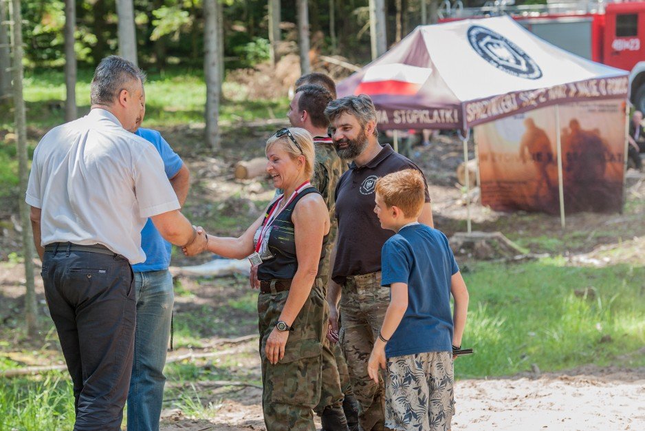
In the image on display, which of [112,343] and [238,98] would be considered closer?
[112,343]

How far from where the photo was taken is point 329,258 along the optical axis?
420 cm

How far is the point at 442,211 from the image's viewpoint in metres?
14.0

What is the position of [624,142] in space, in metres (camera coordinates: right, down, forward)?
(5.11, -1.23, 13.01)

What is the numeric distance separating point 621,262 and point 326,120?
677cm

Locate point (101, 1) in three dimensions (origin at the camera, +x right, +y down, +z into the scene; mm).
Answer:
(-8945, -8639, 31031)

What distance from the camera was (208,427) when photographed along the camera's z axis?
4.80 m

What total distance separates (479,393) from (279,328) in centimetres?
263

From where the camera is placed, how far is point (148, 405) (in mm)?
3877

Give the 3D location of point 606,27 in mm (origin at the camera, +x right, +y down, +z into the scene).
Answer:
(7143, -4707, 19266)

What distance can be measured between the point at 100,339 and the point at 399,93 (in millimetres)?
8074

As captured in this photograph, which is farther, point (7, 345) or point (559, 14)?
point (559, 14)

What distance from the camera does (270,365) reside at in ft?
11.8

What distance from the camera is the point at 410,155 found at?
50.5ft

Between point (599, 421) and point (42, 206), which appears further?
point (599, 421)

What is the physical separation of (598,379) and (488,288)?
2837mm

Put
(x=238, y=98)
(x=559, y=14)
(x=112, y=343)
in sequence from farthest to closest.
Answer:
(x=238, y=98) → (x=559, y=14) → (x=112, y=343)

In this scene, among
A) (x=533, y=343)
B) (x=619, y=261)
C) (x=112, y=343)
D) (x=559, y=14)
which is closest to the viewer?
(x=112, y=343)

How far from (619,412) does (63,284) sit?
11.9ft

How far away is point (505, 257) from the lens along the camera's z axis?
10.6 metres

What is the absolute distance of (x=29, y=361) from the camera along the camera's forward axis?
22.0ft

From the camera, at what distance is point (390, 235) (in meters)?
4.13

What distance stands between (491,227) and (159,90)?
1746 centimetres
